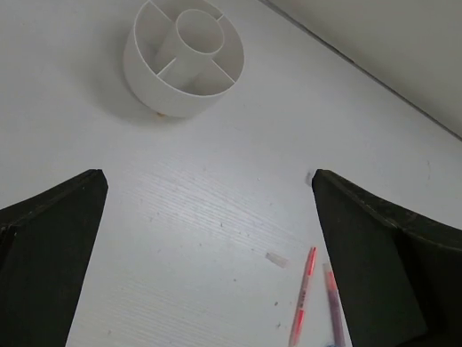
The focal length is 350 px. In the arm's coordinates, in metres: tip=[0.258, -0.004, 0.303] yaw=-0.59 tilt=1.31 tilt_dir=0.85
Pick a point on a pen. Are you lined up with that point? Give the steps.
Pen: at (310, 264)
Going straight down, the gripper lands at: (104, 241)
Gap right in the image ≈ 0.300 m
Gap up in the image ≈ -0.022 m
Image right, in the arm's axes = (cos(yaw), sin(yaw)) = (cos(-0.59), sin(-0.59)) = (0.831, -0.556)
Image up, in the arm's axes = (-sin(yaw), cos(yaw)) = (0.556, 0.831)
Move = gap right × image right + gap up × image up = 0.300 × (0.831, -0.556) + (-0.022) × (0.556, 0.831) = (0.237, -0.185) m
Goal = tip + move = (0.258, -0.004) + (0.237, -0.185) = (0.495, -0.189) m
Length of the move = √(0.237² + (-0.185)²) = 0.301 m
Lined up (within 0.02 m)? 0.301 ≥ 0.02, so no
